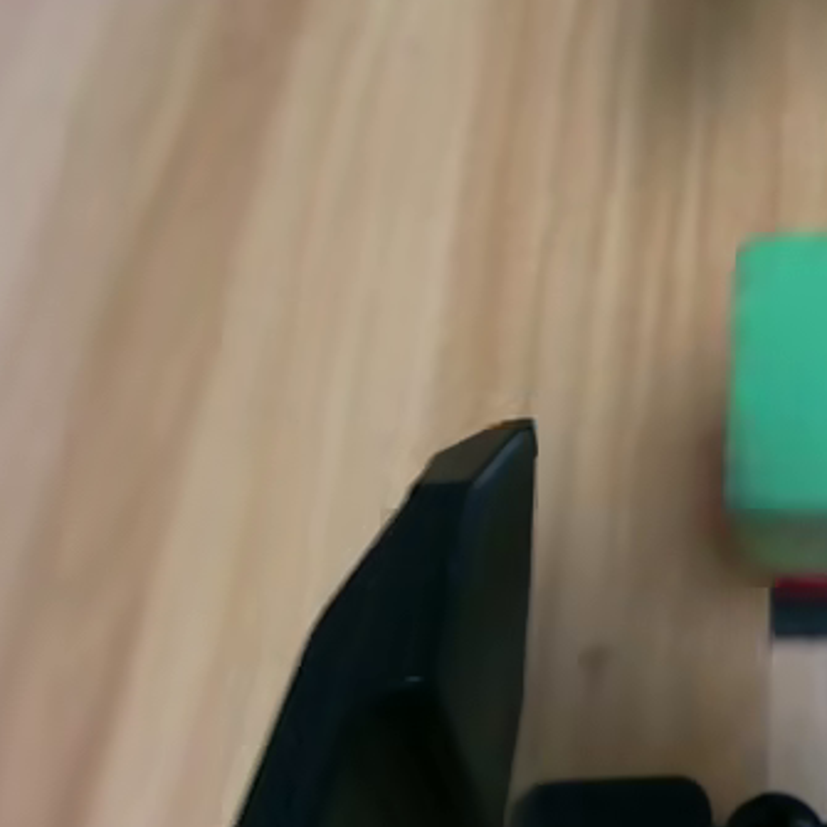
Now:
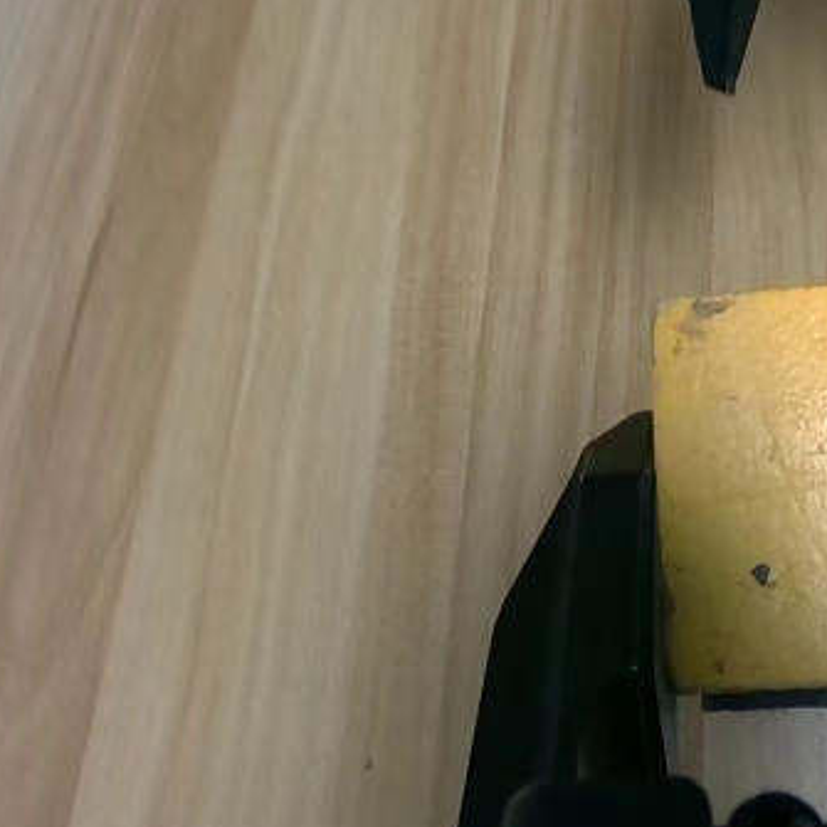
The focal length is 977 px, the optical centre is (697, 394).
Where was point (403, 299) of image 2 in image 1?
[463, 229]
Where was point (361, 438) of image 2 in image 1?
[418, 367]
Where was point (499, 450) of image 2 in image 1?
[560, 379]
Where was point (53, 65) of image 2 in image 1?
[127, 16]
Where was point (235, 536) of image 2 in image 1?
[290, 467]
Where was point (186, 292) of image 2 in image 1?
[247, 227]
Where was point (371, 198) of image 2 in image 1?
[432, 131]
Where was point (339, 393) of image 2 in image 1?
[397, 323]
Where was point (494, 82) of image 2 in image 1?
[558, 15]
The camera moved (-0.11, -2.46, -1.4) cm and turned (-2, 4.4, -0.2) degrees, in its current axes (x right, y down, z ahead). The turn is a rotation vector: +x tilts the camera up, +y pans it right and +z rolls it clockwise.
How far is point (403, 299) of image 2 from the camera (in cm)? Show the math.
Same point in image 1: (463, 229)
Lens distortion: small
Corrected for the turn = (463, 229) rotated by (2, -4.4, 0.2) degrees = (381, 189)
Shift in y = 189 - 299 = -110 px
Pixels from centre = 189 - 394 = -205 px
Depth = (focal length · move down - pixels from centre · move ahead) / shift = (977 · (-2.46) - (-205) · (-1.4)) / (-110) = (-2403.42 - 287) / (-110) = -2690.42 / (-110) = 24.5 cm
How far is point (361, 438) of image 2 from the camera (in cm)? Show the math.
Same point in image 1: (418, 367)
Lens distortion: small
Corrected for the turn = (418, 367) rotated by (2, -4.4, 0.2) degrees = (334, 331)
Shift in y = 331 - 438 = -107 px
Pixels from centre = 331 - 394 = -63 px
Depth = (focal length · move down - pixels from centre · move ahead) / shift = (977 · (-2.46) - (-63) · (-1.4)) / (-107) = (-2403.42 - 88.2) / (-107) = -2491.62 / (-107) = 23.3 cm
